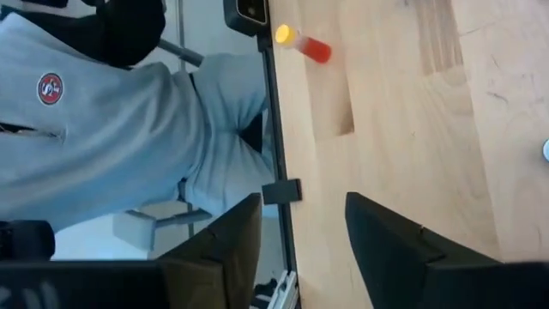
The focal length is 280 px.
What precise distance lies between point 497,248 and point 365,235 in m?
0.163

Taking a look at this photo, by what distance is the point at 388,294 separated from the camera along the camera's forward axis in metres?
0.074

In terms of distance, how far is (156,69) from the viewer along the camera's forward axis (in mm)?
687

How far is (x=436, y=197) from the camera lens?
21.4 cm

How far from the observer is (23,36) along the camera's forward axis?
0.539 meters

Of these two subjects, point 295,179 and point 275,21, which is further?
point 275,21

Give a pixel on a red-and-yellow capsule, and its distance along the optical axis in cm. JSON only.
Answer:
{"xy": [302, 42], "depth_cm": 25.4}

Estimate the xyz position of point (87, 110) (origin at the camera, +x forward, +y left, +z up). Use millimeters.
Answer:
(573, 394, 94)

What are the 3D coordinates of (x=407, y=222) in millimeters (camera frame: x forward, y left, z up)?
(78, -37, -19)

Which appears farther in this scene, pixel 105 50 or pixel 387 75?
pixel 105 50

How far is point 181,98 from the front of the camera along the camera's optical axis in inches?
27.93

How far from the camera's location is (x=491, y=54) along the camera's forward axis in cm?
19.1

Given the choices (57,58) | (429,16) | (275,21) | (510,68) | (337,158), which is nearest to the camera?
(510,68)

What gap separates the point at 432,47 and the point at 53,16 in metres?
0.694

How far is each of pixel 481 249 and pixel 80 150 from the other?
2.225 feet

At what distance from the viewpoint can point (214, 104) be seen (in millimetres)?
733

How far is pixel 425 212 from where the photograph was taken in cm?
21.8

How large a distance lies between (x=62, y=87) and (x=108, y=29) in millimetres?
151
